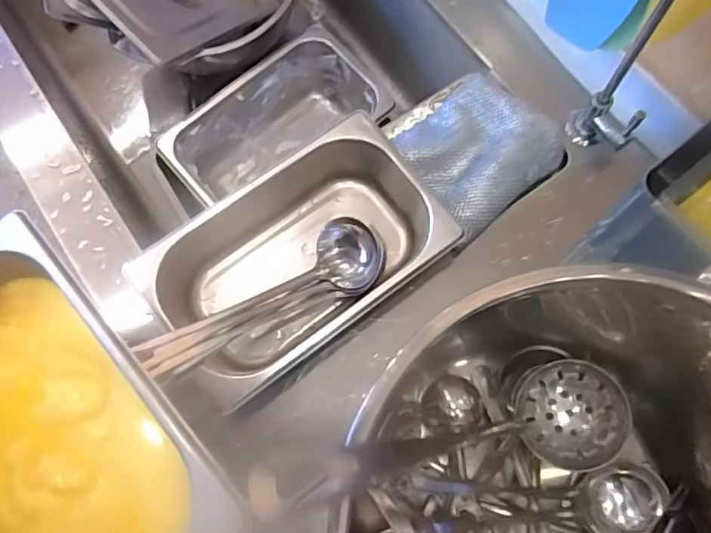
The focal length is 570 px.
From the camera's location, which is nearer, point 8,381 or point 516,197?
point 8,381

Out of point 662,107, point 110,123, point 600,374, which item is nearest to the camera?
point 600,374

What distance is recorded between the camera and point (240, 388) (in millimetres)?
455

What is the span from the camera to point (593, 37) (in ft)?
1.287

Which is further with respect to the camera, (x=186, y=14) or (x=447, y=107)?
(x=186, y=14)

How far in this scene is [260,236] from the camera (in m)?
0.556

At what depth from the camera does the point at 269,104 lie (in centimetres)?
75.5

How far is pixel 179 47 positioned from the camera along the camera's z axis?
0.670m

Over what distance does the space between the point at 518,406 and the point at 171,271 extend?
1.049ft

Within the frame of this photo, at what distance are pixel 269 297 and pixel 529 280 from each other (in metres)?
0.266

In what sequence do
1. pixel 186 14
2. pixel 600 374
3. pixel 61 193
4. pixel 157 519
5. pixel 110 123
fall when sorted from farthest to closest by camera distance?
pixel 110 123
pixel 186 14
pixel 61 193
pixel 600 374
pixel 157 519

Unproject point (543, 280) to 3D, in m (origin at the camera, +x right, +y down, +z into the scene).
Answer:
(0.096, 0.007, 0.292)

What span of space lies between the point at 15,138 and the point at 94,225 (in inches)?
5.10

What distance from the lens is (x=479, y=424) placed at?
45.7 cm

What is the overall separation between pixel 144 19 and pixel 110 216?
0.874 feet

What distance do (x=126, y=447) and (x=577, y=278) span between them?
27.8 centimetres

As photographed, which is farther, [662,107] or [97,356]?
[662,107]

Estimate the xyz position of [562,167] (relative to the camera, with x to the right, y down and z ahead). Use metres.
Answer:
(0.195, -0.093, 0.536)

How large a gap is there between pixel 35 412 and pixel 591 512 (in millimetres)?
398

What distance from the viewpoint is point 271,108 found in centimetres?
76.2

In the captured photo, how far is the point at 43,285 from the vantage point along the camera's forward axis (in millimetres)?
392

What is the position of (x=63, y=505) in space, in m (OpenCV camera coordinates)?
(-0.173, 0.142, 0.337)

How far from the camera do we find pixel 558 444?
1.429 ft
